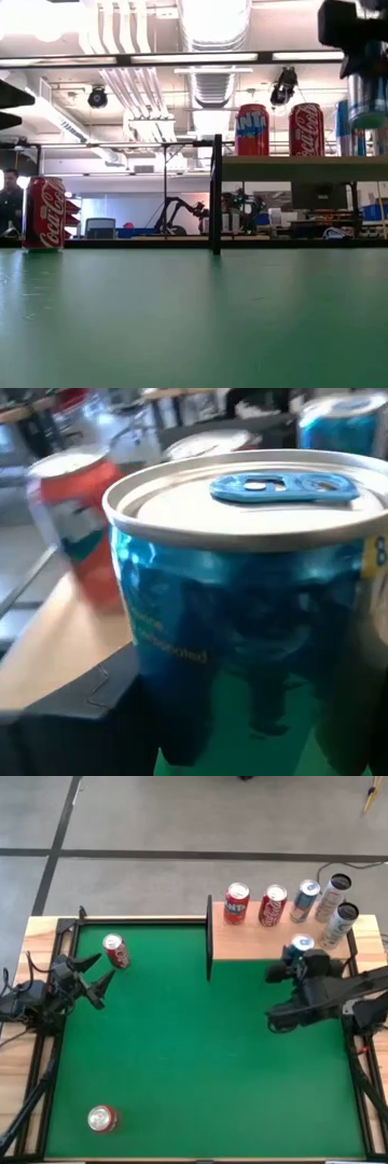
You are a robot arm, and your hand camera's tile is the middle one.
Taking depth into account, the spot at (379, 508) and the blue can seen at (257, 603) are 3.3 cm apart.
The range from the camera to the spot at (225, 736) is 6.8 cm.
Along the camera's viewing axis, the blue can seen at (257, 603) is 5.4 cm out.
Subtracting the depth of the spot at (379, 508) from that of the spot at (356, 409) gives 13.7 cm.
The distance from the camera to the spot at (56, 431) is 350.9 cm.
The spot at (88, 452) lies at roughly 28.2 cm from the camera.
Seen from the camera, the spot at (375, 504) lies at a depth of 6.5 cm.
